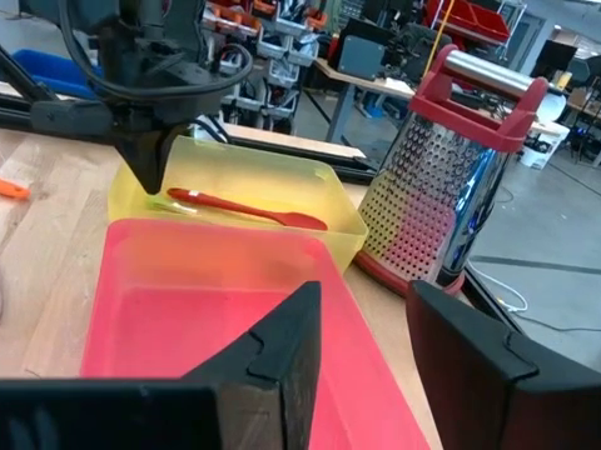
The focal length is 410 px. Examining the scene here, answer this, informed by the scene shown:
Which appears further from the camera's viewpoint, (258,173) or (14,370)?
(258,173)

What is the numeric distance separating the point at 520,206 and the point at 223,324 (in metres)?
3.783

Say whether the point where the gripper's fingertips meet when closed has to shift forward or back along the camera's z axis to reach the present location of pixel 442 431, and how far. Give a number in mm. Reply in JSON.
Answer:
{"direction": "back", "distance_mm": 27}

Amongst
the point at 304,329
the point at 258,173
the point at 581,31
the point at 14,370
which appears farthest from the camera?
the point at 581,31

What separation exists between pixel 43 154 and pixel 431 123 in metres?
0.473

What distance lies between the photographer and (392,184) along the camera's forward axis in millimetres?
452

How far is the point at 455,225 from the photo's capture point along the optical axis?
1.392ft

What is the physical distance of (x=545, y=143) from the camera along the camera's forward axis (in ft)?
13.991

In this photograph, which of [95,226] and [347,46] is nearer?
[95,226]

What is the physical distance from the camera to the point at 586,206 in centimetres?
410.6

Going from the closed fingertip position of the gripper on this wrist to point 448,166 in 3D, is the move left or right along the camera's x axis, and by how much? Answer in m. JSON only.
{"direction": "right", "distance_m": 0.135}

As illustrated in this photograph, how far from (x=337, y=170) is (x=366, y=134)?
2961 millimetres

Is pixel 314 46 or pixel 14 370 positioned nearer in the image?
pixel 14 370

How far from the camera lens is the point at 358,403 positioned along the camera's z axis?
0.306 metres

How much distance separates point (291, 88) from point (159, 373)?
202.0 cm

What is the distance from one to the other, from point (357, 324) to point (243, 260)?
0.428 ft

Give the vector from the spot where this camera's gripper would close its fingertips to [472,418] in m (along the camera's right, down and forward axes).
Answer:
(0.013, 0.015, -0.041)

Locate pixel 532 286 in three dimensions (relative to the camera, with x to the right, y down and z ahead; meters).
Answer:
(1.402, 0.374, 2.354)

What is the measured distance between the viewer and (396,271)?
457 mm

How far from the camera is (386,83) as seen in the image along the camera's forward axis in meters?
2.227

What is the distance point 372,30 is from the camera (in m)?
2.040

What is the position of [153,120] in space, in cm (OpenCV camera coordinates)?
(-12.7, -9.1, 35.8)

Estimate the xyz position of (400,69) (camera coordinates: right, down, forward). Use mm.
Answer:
(652, -1017, 2607)

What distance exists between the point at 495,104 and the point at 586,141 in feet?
19.638

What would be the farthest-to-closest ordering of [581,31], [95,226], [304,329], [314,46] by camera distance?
[581,31]
[314,46]
[95,226]
[304,329]

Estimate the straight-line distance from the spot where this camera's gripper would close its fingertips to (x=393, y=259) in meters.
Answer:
0.361

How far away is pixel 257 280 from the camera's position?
409 millimetres
